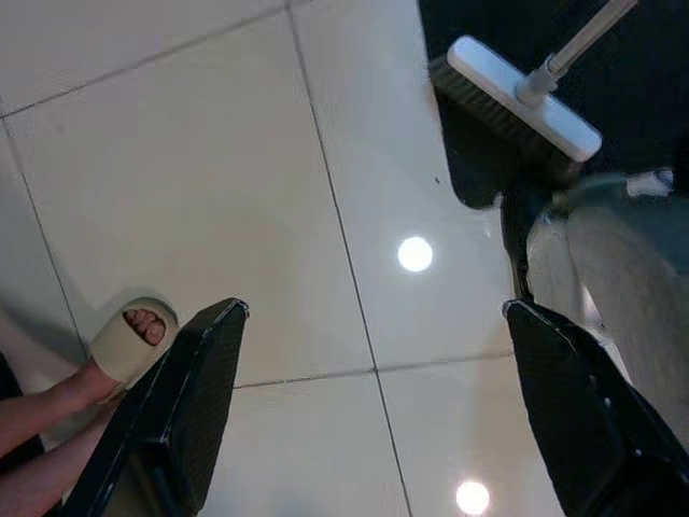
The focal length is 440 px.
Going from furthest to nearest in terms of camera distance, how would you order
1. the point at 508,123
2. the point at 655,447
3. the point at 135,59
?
the point at 135,59, the point at 508,123, the point at 655,447

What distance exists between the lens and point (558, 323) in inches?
3.57

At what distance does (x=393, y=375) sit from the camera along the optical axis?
0.658 m

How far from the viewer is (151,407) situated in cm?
7.1

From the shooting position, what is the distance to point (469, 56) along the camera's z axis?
0.533 meters

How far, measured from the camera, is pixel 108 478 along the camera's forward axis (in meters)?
0.061

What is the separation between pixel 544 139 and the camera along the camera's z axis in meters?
0.545

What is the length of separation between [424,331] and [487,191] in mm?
216

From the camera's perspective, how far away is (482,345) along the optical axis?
2.055 feet

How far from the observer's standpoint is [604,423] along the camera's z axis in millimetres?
71

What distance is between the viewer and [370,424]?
26.73 inches

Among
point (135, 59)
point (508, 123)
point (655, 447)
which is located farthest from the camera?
point (135, 59)

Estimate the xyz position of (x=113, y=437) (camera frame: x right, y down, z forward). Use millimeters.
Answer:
(-36, 28, 67)

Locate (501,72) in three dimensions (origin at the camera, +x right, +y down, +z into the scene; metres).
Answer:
(0.185, -0.222, 0.528)

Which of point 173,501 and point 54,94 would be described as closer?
point 173,501

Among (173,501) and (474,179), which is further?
(474,179)

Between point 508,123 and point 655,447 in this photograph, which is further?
point 508,123

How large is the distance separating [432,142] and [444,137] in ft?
0.055

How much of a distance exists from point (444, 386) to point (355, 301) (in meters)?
0.182

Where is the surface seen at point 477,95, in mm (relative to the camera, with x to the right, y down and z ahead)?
(163, -202, 550)

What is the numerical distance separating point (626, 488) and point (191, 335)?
0.080 meters

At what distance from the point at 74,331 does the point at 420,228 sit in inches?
24.15

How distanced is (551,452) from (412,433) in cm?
62.8
